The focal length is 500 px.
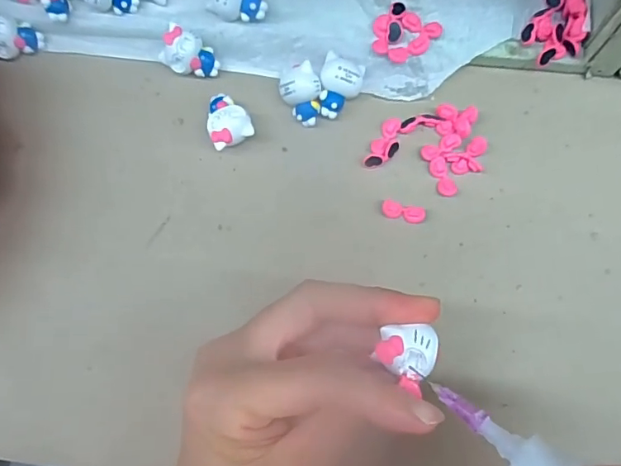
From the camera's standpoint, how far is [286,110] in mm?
310

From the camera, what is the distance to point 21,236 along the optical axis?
0.30m

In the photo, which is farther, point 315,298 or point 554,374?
point 554,374

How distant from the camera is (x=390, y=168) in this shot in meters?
0.30

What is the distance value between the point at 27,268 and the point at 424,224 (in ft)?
0.79

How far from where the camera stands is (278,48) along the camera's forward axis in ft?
1.02

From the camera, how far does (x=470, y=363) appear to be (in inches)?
10.91

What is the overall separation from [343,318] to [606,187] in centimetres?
19.6

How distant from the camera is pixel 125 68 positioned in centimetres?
32.2

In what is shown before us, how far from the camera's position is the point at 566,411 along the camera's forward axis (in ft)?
0.87

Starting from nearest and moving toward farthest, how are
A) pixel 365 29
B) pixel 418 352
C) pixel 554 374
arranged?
pixel 418 352
pixel 554 374
pixel 365 29

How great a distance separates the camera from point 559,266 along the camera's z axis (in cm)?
28.3

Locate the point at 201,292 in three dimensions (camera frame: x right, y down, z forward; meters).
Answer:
(-0.065, 0.036, 0.291)

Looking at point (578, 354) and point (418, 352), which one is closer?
point (418, 352)

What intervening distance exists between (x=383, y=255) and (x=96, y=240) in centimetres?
17.4

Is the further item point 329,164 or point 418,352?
point 329,164

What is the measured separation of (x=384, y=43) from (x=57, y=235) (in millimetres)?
228

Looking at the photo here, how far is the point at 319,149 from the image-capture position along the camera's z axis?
30.5 cm

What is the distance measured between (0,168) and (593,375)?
370 millimetres

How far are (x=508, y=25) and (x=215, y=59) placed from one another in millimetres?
172

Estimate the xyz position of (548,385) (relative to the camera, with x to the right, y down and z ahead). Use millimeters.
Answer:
(130, 83, 269)

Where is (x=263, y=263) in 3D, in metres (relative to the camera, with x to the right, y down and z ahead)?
(-0.028, 0.018, 0.291)

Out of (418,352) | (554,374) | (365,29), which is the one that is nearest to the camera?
(418,352)
